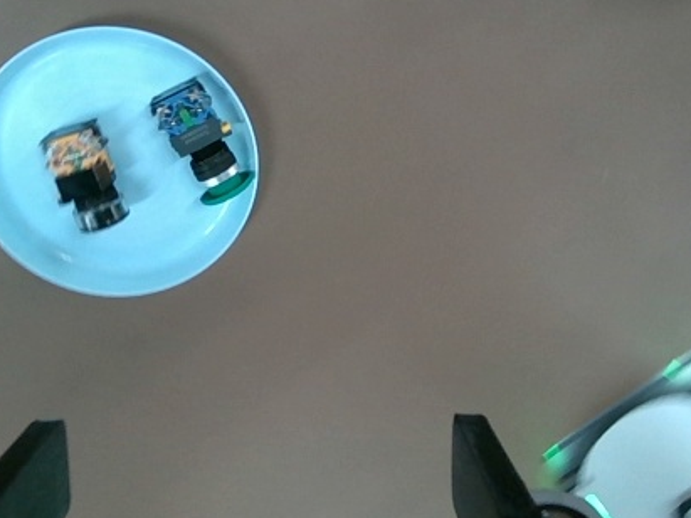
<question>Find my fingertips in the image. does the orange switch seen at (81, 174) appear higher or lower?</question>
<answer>higher</answer>
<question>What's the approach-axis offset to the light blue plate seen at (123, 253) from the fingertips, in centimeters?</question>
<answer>29.6cm</answer>
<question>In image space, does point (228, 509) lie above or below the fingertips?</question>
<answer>below</answer>
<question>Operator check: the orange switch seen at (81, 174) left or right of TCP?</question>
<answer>left</answer>
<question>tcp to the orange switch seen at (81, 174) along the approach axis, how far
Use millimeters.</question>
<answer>248mm</answer>
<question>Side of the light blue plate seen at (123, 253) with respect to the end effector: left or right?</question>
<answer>left</answer>
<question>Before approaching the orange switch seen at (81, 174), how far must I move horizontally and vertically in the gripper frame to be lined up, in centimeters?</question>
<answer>left: 13.0cm, up: 4.7cm</answer>
